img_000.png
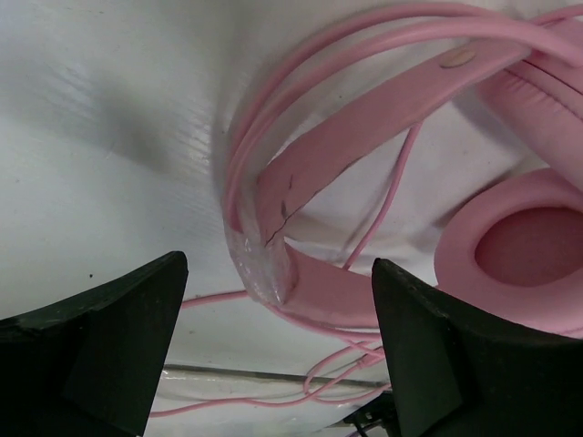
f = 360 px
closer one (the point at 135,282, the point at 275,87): The point at 135,282
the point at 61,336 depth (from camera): 2.8 inches
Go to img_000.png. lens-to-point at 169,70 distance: 5.2 inches
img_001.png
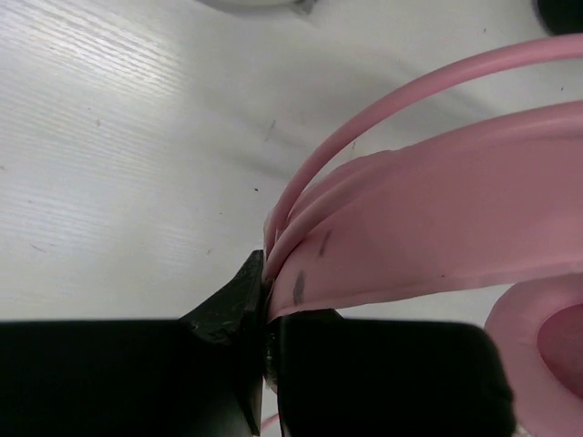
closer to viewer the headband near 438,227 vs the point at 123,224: The headband near 438,227
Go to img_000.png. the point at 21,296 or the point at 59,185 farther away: The point at 21,296
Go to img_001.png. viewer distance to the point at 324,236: 3.7 inches
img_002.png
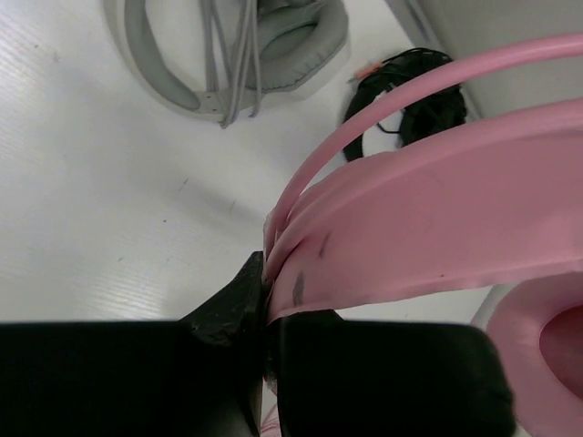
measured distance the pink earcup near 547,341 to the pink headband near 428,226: 5.6 inches
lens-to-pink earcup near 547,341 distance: 6.8 inches
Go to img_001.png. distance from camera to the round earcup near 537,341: 6.9 inches
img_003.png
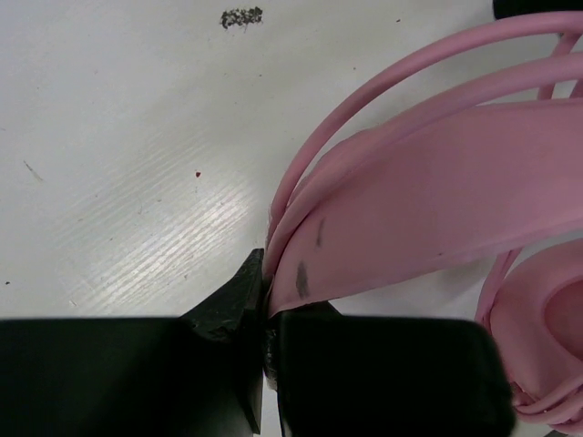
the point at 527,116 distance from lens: 3.1 inches
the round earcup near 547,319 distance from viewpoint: 7.3 inches
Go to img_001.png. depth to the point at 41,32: 7.9 inches
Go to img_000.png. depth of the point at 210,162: 6.4 inches
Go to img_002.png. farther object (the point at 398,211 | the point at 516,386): The point at 516,386
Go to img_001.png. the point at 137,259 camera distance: 10.4 inches
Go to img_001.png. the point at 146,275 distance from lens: 10.7 inches
